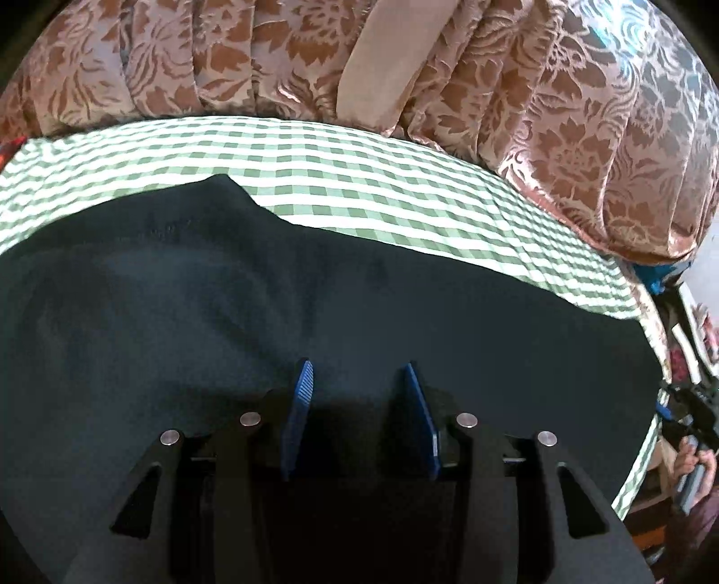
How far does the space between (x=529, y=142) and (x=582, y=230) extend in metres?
0.23

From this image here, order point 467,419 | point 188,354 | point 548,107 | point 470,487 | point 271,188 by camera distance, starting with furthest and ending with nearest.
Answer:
1. point 548,107
2. point 271,188
3. point 188,354
4. point 467,419
5. point 470,487

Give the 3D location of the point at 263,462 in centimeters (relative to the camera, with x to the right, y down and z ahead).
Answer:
(-2.5, 4.1, 5.9)

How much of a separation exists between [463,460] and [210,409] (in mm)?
92

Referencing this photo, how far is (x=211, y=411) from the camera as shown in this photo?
0.09 metres

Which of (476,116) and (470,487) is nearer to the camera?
(470,487)

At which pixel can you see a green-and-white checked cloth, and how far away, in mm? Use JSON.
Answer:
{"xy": [341, 165], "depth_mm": 255}

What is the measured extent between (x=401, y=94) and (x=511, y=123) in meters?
0.20

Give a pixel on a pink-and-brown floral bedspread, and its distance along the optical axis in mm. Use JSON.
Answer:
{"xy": [561, 148], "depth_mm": 341}

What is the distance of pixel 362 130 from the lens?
340 millimetres

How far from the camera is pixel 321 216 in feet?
0.65

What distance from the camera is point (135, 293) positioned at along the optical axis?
0.325ft

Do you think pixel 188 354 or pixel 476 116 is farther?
pixel 476 116

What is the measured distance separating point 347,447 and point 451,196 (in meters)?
0.29

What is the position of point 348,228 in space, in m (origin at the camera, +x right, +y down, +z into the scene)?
(-0.008, -0.052, 0.197)

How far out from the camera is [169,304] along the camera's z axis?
104 millimetres

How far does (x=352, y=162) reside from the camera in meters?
0.27

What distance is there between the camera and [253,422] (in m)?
0.07

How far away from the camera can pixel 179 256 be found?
0.11 m
